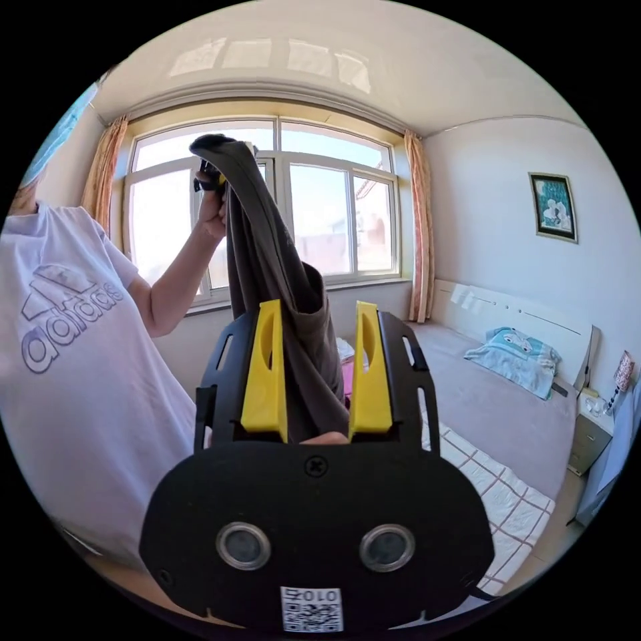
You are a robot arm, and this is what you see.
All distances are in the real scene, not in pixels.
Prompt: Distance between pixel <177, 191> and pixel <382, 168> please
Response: 250 cm.

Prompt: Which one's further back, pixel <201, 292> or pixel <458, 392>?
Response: Pixel <201, 292>.

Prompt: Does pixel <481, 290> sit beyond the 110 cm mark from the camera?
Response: Yep.

